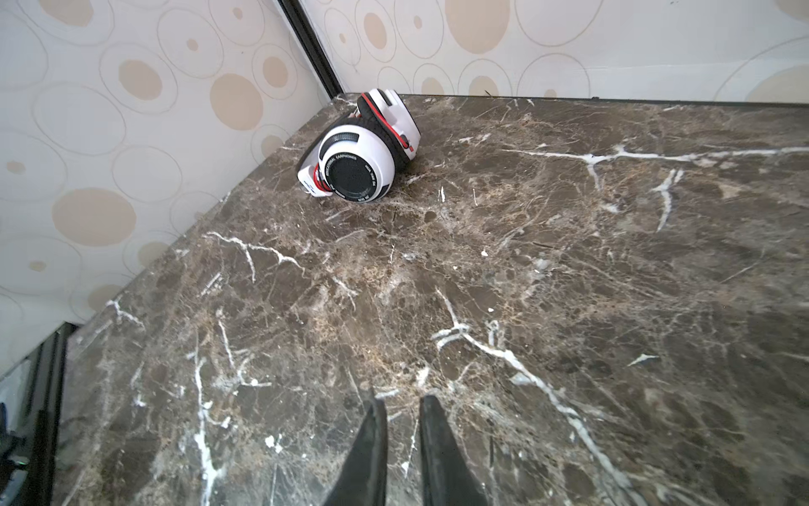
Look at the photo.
Give an estimate of the overall length of the white headphones at [366, 146]. No need to be exact. Write numbers in words.
Answer:
one hundred sixty-six millimetres
Could you estimate how far the white headphones at [366, 146] is from the camera? No need to be exact. Write numbers in words.
Answer:
three hundred twenty-five millimetres
